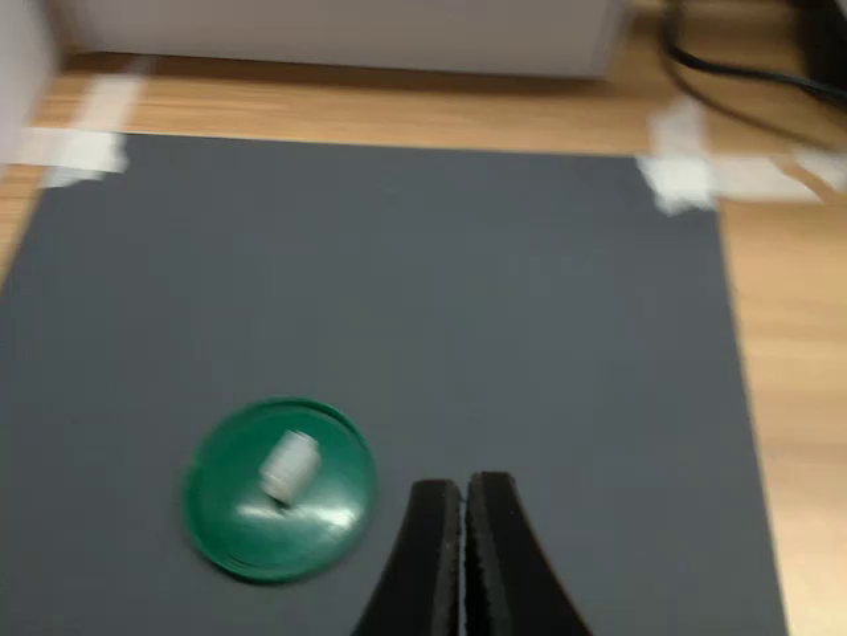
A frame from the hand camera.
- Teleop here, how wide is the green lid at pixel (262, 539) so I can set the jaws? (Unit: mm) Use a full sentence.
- The green lid at pixel (262, 539) is roughly 85 mm across.
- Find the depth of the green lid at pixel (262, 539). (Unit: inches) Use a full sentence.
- The green lid at pixel (262, 539) sits 14.0 in from the camera.
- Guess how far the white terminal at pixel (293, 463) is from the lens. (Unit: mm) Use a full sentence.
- The range from the camera to the white terminal at pixel (293, 463) is 358 mm.
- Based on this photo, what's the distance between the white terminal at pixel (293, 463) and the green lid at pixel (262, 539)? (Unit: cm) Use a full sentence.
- The distance of the white terminal at pixel (293, 463) from the green lid at pixel (262, 539) is about 3.6 cm.
